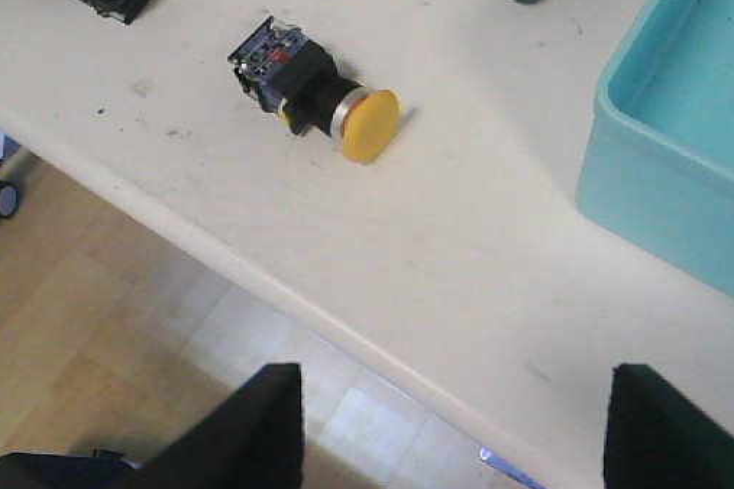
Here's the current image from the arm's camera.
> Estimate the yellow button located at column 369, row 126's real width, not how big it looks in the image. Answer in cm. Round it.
I'd estimate 4 centimeters.
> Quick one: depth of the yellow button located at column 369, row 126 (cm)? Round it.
33 centimeters, roughly.
